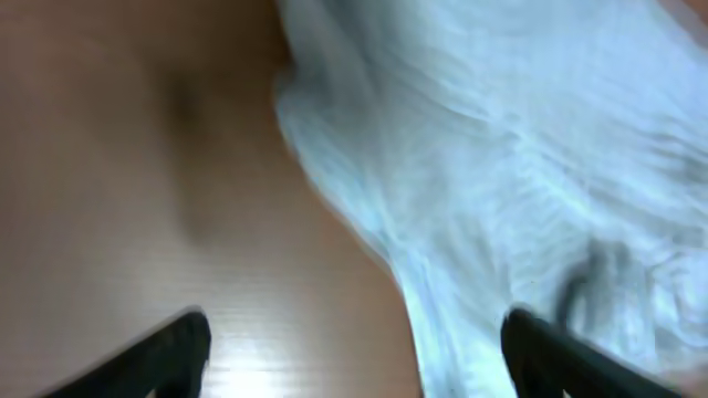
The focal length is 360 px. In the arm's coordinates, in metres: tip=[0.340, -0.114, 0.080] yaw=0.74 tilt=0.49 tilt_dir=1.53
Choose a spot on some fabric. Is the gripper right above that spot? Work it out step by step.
Fabric: at (495, 121)
Where the gripper would land: (291, 246)
Offset right in the image ≈ 0.119 m
Offset up in the image ≈ 0.066 m
Image right, in the arm's axes = (cos(yaw), sin(yaw)) = (cos(0.74), sin(0.74)) = (0.738, 0.674)
Image up, in the arm's axes = (-sin(yaw), cos(yaw)) = (-0.674, 0.738)
Move = offset right × image right + offset up × image up = 0.119 × (0.738, 0.674) + 0.066 × (-0.674, 0.738) = (0.043, 0.129) m
Goal = tip + move = (0.340, -0.114) + (0.043, 0.129) = (0.383, 0.015) m
Length of the move = √(0.043² + 0.129²) = 0.136 m
Lined up (within 0.02 m)? 0.136 ≥ 0.02, so no
